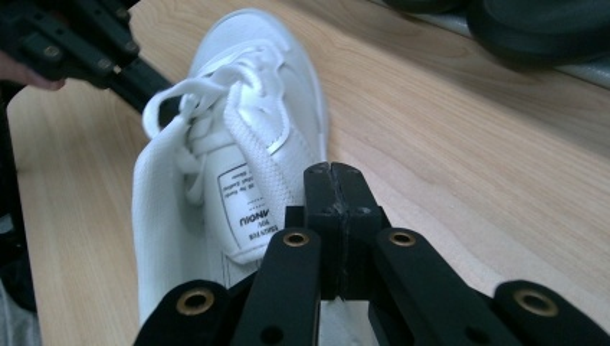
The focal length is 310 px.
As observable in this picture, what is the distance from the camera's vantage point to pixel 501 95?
195 mm

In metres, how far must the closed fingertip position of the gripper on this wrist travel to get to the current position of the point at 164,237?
0.070

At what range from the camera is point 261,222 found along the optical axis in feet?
0.438

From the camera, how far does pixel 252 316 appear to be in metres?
0.051

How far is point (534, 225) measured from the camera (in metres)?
0.155

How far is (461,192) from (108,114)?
0.333 metres

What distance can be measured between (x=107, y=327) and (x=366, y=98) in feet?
0.766

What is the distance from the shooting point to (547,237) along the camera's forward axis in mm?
151

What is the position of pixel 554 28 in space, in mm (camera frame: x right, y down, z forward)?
(134, -77, 166)

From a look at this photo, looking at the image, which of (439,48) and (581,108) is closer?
(581,108)

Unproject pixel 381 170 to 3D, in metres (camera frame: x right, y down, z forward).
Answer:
(0.049, -0.001, 0.195)

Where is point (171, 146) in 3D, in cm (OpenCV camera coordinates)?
(-5.8, -1.1, 13.7)

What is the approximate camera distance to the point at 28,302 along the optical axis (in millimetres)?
241

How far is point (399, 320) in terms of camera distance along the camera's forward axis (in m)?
0.065

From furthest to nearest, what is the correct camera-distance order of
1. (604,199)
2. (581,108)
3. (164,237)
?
1. (581,108)
2. (604,199)
3. (164,237)

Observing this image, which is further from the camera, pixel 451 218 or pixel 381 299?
pixel 451 218

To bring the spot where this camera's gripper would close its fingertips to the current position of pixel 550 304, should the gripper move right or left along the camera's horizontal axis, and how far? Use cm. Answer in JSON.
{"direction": "right", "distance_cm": 3.5}

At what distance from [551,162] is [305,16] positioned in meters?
0.235

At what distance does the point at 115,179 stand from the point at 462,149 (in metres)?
0.271

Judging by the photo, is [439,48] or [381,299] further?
[439,48]

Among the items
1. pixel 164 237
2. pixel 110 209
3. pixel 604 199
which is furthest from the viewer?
pixel 110 209

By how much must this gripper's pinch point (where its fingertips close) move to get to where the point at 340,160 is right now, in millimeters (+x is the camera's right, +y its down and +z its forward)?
(15, -14, 96)

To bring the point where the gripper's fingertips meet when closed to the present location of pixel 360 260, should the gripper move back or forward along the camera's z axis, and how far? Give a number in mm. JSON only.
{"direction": "back", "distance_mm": 33}

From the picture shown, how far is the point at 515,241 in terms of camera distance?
0.506 ft

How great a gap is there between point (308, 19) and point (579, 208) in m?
0.253

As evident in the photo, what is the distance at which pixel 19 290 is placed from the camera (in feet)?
0.815

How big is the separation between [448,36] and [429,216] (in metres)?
0.144
